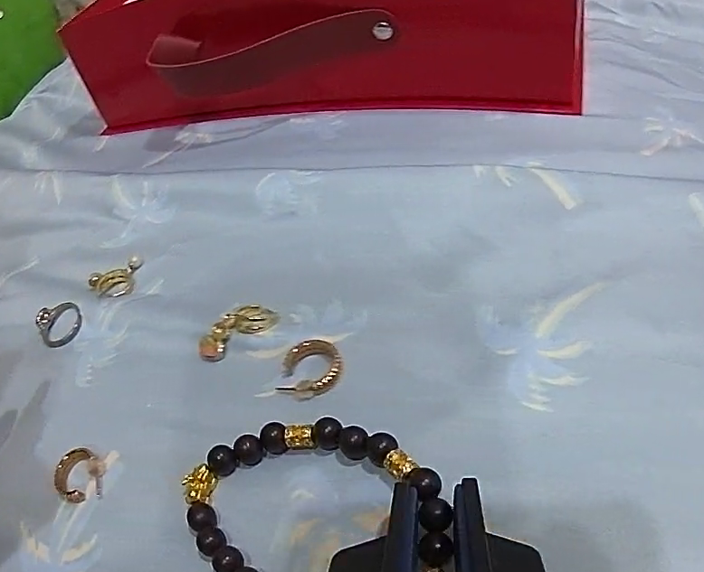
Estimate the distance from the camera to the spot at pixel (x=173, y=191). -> about 252 mm
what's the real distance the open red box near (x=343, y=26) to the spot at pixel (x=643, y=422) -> about 230 mm
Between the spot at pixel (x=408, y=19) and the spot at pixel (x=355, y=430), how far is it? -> about 206 mm
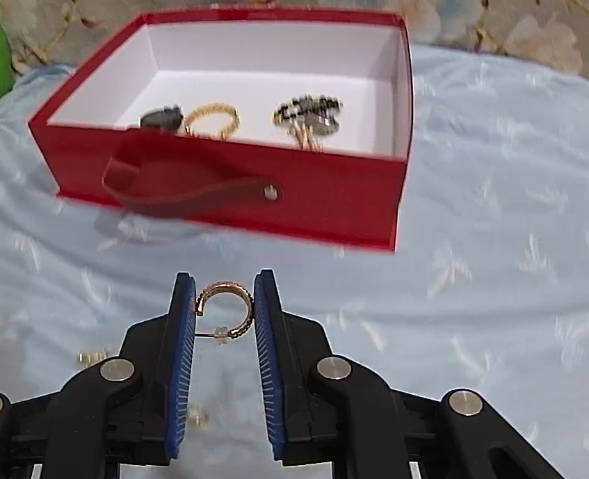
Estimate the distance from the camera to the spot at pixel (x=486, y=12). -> about 475 mm
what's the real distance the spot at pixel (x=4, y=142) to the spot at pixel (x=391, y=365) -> about 508 mm
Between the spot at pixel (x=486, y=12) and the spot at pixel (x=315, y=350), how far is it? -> about 558 mm
